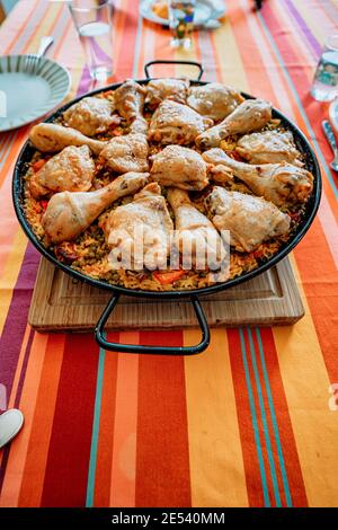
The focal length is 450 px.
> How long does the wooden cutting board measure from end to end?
Somewhere around 13.8 inches.
